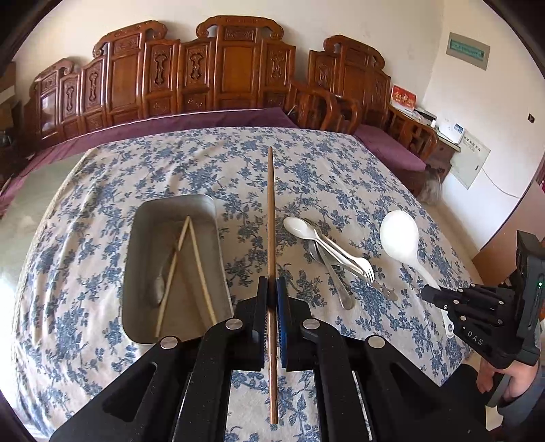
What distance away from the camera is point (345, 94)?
3.819ft

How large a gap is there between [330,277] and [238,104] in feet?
3.875

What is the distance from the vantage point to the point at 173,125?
2.811 ft

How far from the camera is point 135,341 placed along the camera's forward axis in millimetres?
158

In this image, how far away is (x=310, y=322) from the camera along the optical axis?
0.080 m

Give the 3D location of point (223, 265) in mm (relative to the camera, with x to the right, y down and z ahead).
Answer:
(-68, 47, 286)

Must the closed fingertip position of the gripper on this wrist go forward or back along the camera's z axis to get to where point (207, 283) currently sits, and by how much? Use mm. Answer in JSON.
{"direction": "forward", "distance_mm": 132}

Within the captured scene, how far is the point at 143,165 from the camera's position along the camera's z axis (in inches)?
16.73

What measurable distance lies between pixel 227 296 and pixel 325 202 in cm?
26.9

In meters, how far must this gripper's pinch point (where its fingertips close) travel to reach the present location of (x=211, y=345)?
0.068

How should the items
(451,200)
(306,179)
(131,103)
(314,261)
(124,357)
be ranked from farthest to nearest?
(451,200), (131,103), (306,179), (314,261), (124,357)

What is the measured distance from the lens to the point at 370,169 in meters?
0.557

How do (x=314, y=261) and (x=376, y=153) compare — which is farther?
(x=376, y=153)

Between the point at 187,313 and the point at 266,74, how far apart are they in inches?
51.39

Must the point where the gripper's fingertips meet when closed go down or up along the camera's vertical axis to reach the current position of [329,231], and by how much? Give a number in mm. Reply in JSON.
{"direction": "up", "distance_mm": 34}

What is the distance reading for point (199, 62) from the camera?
2.825 feet

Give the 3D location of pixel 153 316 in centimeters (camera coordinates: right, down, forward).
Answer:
(-14.8, 10.7, 21.7)

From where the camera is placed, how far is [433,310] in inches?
10.58

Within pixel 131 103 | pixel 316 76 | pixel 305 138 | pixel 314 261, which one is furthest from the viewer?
pixel 316 76

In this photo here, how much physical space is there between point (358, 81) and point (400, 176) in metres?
0.777

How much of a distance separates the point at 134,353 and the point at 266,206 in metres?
0.317

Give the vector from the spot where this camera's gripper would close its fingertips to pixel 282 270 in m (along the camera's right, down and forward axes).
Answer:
(0.014, 0.021, 0.163)

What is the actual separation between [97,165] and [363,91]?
1604 mm

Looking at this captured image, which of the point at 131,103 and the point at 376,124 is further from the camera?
the point at 376,124

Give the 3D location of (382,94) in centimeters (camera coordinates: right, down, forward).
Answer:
(84.6, -105.5, 118.9)

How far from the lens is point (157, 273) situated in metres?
0.258

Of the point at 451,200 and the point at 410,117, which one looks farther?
the point at 451,200
